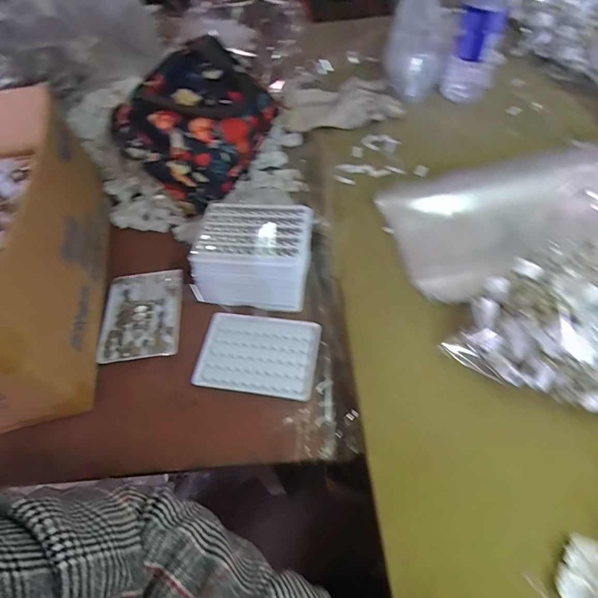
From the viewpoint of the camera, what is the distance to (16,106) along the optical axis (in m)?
0.556

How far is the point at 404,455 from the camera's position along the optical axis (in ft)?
1.087

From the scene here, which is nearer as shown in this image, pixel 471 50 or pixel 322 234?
pixel 322 234

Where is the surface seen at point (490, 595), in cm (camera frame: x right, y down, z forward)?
(14.1, 21.8, 28.0)

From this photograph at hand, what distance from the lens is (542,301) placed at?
13.45 inches

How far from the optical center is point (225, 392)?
0.419 m

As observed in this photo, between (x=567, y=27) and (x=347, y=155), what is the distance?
0.438m

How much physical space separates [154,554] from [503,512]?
10.69 inches

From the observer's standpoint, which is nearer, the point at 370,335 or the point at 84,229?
the point at 370,335

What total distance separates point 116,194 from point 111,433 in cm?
36.3

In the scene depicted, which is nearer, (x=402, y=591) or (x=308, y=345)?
(x=402, y=591)

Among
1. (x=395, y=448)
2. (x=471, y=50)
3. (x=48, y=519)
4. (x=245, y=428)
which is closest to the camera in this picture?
(x=48, y=519)

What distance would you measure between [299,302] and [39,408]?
0.969 ft

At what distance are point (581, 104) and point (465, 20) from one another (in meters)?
0.234

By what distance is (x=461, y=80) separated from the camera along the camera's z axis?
0.639m

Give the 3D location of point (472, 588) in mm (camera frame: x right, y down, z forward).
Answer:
(129, 216, 284)

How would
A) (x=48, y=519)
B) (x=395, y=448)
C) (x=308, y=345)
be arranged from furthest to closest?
(x=308, y=345), (x=395, y=448), (x=48, y=519)

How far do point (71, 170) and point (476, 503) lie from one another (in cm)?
52.4

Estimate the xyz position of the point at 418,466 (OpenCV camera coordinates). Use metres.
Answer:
(0.103, 0.144, 0.327)

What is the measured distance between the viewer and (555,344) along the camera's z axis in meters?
0.324

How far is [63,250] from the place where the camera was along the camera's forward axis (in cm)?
41.9

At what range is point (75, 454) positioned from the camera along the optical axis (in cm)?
39.7

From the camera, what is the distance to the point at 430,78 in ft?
2.153
